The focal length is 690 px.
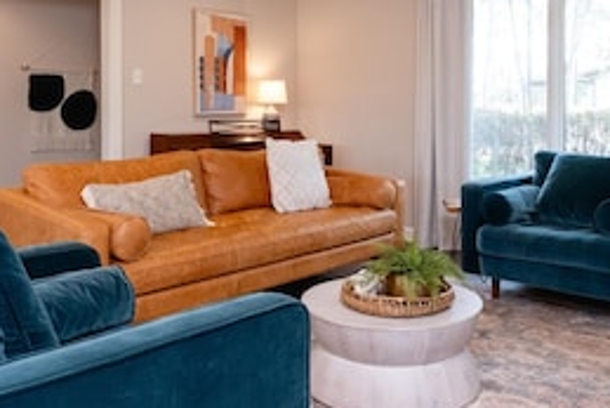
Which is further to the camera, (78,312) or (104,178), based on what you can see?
(104,178)

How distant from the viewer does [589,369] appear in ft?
10.1

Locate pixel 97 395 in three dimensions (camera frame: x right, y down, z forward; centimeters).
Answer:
(-37, 33, 131)

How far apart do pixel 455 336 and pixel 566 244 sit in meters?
1.37

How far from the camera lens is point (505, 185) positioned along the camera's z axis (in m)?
4.23

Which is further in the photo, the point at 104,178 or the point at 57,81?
the point at 57,81

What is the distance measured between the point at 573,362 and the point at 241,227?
5.96ft

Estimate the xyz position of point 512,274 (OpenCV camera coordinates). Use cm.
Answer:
(120, 39, 398)

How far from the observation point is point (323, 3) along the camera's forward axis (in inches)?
237

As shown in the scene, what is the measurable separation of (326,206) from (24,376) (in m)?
3.42

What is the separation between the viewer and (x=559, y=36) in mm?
4641

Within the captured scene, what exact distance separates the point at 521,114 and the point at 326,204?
5.31ft

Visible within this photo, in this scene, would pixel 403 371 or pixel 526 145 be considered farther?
pixel 526 145

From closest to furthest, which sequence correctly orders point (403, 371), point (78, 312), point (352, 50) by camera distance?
point (78, 312)
point (403, 371)
point (352, 50)

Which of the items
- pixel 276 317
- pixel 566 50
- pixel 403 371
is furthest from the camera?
pixel 566 50

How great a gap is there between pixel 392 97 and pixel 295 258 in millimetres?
2225

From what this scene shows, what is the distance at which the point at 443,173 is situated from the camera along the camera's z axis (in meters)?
5.31

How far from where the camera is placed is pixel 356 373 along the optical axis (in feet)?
8.76

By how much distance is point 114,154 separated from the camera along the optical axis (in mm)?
5090

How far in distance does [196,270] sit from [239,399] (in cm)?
188

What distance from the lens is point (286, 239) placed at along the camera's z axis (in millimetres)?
3854

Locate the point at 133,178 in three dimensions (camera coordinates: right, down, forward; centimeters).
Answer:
(-98, -17, 398)

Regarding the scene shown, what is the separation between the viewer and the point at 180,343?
1436 millimetres
